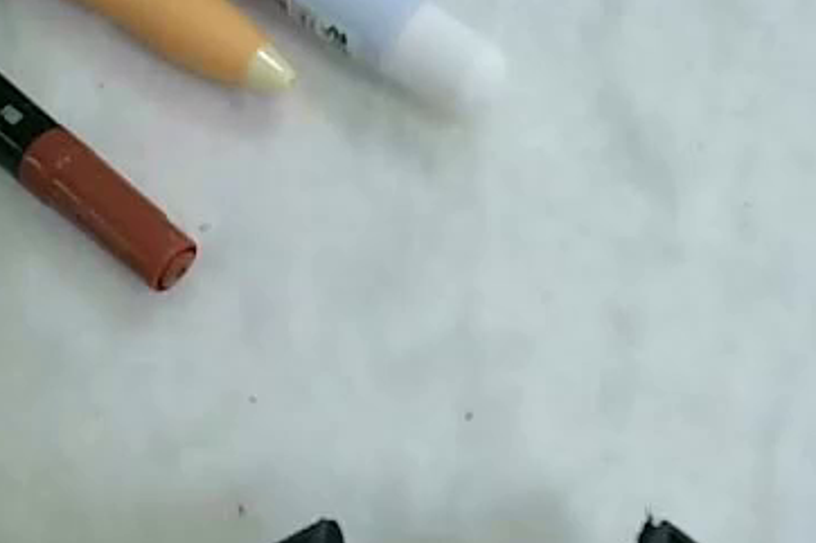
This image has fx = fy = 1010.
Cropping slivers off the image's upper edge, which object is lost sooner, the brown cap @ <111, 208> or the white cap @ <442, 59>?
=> the white cap
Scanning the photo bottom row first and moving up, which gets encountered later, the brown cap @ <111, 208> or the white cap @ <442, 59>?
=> the white cap
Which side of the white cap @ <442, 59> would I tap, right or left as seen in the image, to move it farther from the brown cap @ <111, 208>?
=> left
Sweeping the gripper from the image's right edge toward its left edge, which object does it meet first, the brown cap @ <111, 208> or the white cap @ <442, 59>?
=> the white cap
